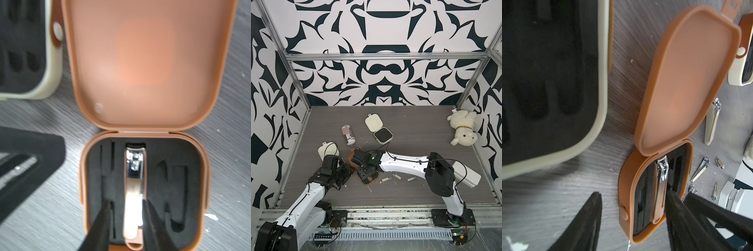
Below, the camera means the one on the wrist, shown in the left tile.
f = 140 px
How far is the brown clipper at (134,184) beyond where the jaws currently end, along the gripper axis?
approx. 2.0 cm
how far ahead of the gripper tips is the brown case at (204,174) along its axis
approx. 2.1 cm
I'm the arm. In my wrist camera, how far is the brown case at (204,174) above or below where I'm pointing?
up: 0.7 cm
